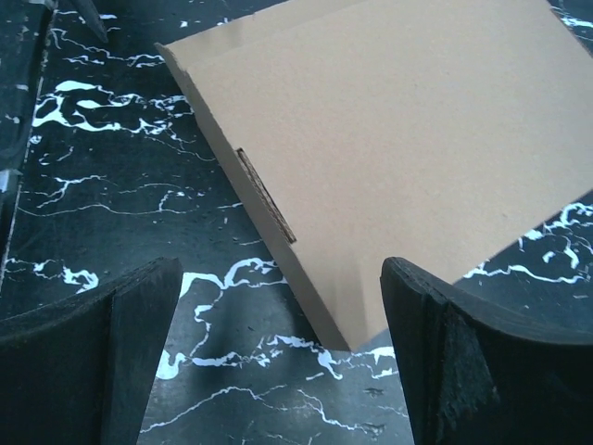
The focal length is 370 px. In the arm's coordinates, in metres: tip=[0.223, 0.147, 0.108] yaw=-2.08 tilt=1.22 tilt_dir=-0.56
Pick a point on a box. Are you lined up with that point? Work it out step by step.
Box: at (414, 130)
Where the gripper would land if lowered vertically: (262, 299)
Error right in the image ≈ 0.083 m
Error up in the image ≈ 0.091 m
Image right, in the arm's axes = (cos(yaw), sin(yaw)) = (cos(-2.08), sin(-2.08)) = (-0.487, -0.873)
Image up, in the arm's axes = (-sin(yaw), cos(yaw)) = (0.873, -0.487)
Move = error right * image right + error up * image up = 0.083 * (-0.487, -0.873) + 0.091 * (0.873, -0.487) = (0.039, -0.117) m
Goal = tip + move = (0.223, 0.147) + (0.039, -0.117) = (0.262, 0.030) m
Distance to move = sqrt(0.039^2 + (-0.117)^2) = 0.123 m
Lined up (within 0.02 m)? 0.123 >= 0.02, so no
